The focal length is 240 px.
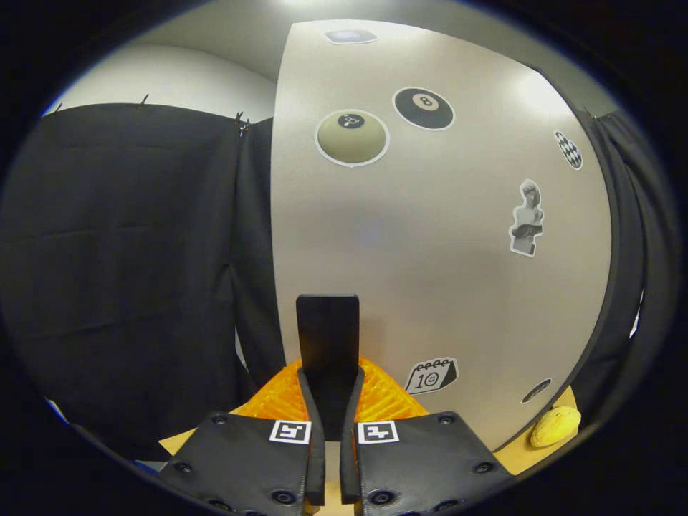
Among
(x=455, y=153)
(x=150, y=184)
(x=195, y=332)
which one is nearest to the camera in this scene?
(x=455, y=153)

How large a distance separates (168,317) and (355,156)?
0.641 metres

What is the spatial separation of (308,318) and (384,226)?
7.5 cm

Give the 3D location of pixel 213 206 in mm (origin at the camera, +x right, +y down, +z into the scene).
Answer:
(-369, -169, 564)

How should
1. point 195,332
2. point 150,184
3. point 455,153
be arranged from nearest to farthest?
point 455,153 < point 150,184 < point 195,332

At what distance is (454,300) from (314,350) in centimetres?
9.4

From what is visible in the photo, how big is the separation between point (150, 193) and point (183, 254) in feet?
0.707

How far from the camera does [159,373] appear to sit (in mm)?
406

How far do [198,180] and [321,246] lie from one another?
0.594m

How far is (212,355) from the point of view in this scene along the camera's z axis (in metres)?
0.552

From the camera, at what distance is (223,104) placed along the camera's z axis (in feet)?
3.677

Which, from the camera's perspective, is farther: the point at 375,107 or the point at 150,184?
the point at 150,184

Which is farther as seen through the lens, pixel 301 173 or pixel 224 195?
pixel 224 195

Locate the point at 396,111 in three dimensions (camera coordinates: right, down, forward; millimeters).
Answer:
(39, -117, 128)

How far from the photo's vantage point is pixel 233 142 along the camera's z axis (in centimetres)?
57.5

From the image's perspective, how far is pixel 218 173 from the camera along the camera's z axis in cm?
55.6

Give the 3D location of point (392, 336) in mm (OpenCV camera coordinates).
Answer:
(32, 58, 140)

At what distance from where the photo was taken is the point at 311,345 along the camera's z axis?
4.20 inches

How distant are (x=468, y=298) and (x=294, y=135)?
0.170 meters

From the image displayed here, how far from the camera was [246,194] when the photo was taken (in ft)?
1.973

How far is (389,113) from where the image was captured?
12.9 cm

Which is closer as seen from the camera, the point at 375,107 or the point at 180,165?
the point at 375,107

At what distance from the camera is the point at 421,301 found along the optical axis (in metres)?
0.136
